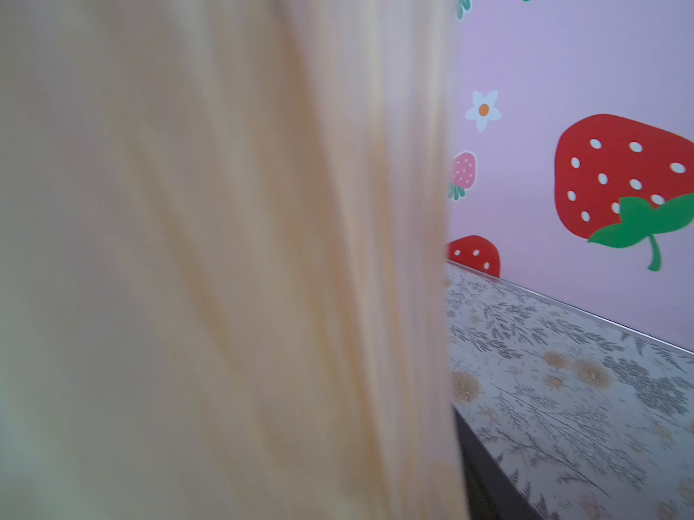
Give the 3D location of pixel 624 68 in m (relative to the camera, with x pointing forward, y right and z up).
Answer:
(0.345, 0.356, 0.230)

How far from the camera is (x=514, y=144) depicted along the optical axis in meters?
0.474

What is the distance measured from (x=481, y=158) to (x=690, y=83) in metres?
0.263

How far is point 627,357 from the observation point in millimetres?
381

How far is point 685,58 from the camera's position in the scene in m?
0.306

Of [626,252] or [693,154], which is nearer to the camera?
[693,154]

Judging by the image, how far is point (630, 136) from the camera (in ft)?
1.193

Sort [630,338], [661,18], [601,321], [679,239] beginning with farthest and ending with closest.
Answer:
[601,321] > [630,338] > [679,239] > [661,18]

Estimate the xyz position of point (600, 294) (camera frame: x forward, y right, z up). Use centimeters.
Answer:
(45.6, 42.0, -5.3)

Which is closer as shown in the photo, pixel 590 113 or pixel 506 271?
pixel 590 113

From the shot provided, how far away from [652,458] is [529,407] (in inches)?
4.46

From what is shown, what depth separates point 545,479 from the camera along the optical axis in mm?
286

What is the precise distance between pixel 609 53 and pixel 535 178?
0.564 ft

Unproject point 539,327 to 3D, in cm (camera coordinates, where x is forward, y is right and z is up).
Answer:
(44.4, 30.5, -10.0)

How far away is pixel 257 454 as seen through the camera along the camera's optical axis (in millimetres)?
73

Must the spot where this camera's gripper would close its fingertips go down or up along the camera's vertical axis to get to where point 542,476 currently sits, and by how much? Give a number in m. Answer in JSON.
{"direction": "down", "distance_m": 0.159}

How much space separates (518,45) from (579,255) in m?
0.326

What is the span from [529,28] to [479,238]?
13.10 inches

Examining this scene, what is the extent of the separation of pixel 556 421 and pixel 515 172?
362mm

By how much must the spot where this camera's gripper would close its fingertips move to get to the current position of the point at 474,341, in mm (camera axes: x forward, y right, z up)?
(345, 194, -69)

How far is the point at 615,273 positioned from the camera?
0.430 m

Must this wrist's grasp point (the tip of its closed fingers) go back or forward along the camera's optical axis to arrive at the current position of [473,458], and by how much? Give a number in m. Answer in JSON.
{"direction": "back", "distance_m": 0.028}

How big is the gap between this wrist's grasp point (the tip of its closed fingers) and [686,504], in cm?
38.6

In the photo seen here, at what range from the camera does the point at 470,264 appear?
0.625 meters

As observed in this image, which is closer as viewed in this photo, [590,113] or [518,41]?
[590,113]

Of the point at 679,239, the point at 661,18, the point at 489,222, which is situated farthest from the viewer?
the point at 489,222

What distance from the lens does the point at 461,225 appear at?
0.609 meters
